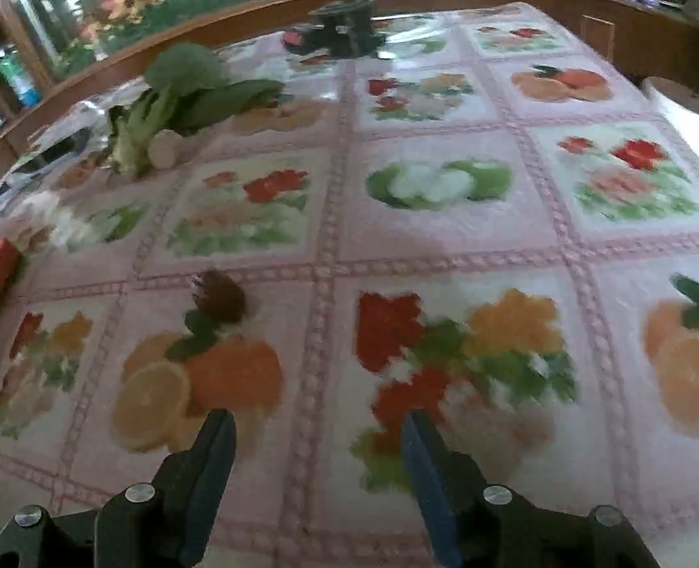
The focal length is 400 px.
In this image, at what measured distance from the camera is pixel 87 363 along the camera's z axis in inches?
7.06

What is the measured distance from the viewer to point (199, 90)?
353 millimetres

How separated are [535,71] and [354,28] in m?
0.189

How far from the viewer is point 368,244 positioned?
0.198 meters

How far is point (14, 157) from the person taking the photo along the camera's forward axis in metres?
1.045

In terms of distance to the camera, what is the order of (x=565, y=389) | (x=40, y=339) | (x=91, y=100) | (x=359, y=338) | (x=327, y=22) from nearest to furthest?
(x=565, y=389) → (x=359, y=338) → (x=40, y=339) → (x=327, y=22) → (x=91, y=100)

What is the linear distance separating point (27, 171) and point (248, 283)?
463mm

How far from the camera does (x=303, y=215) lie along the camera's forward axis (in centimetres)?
22.0

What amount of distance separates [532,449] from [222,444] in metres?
0.105

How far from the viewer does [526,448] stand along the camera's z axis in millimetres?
123

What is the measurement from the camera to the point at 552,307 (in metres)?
0.155

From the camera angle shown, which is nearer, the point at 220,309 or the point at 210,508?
the point at 210,508

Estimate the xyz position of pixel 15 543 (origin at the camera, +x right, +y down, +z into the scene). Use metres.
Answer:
(-0.064, 0.050, 0.043)

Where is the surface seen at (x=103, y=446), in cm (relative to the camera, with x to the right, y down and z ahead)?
(-11.4, 7.5, 14.8)

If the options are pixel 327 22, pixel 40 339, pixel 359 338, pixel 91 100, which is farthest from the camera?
pixel 91 100

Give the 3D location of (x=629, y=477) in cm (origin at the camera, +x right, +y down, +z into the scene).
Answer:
(10.4, 6.6, 10.4)

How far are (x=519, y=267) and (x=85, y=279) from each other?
26.0 centimetres

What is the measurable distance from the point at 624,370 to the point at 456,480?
0.329ft

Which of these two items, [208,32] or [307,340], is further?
[208,32]

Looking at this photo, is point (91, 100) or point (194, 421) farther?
point (91, 100)

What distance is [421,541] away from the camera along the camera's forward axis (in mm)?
110

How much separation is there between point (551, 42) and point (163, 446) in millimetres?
473

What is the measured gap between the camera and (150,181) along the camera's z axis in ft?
0.928
